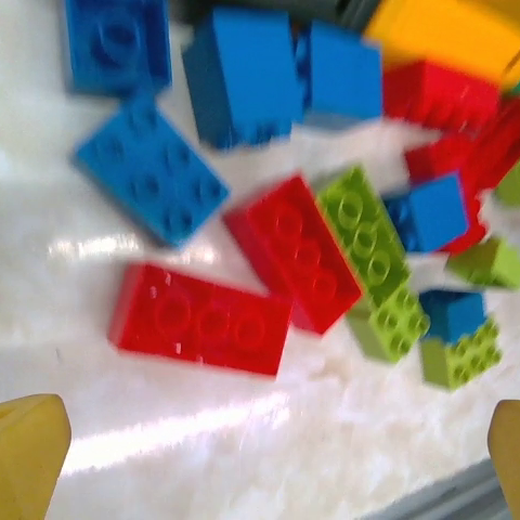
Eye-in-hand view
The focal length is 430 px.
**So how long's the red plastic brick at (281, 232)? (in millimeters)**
At full length, the red plastic brick at (281, 232) measures close to 63 millimeters.

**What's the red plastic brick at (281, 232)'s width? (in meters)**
The width of the red plastic brick at (281, 232) is 0.035 meters.

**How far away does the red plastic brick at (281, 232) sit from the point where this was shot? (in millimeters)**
The estimated depth of the red plastic brick at (281, 232) from the camera is 174 millimeters.

